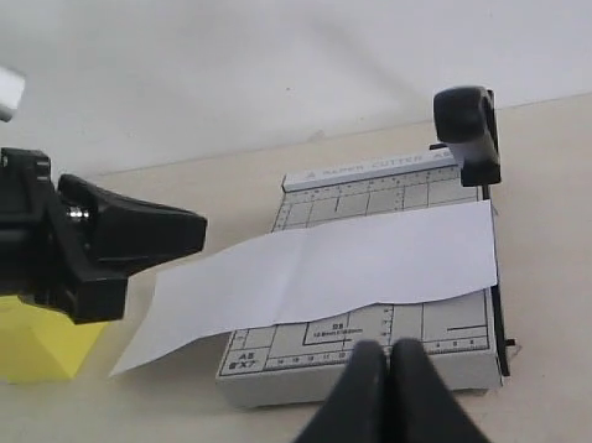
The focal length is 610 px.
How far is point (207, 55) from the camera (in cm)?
65.1
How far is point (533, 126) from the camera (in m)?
0.609
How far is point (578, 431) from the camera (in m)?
0.343
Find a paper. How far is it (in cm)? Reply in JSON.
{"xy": [422, 255], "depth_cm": 43.0}
